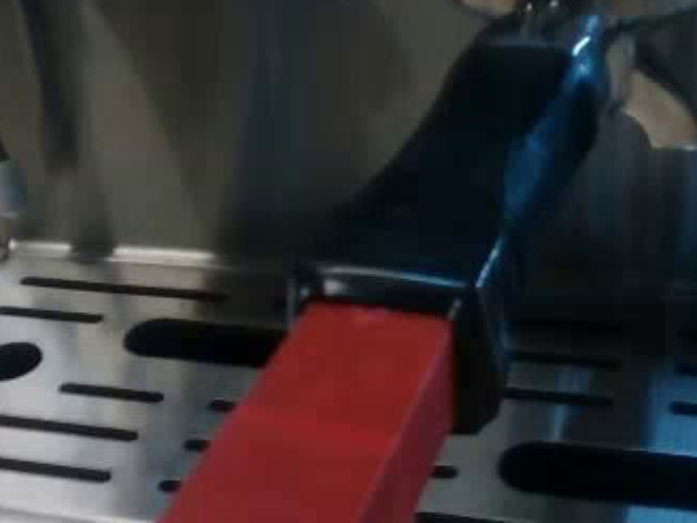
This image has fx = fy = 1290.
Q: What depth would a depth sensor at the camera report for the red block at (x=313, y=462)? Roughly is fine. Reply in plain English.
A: The image puts the red block at (x=313, y=462) at a depth of 136 millimeters.
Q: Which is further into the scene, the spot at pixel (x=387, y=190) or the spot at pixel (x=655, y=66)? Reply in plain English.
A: Seen from the camera, of the spot at pixel (x=387, y=190) and the spot at pixel (x=655, y=66) the further one is the spot at pixel (x=655, y=66).
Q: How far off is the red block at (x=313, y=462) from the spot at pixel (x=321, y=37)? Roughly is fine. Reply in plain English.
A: The red block at (x=313, y=462) lies at a distance from the spot at pixel (x=321, y=37) of about 215 millimeters.
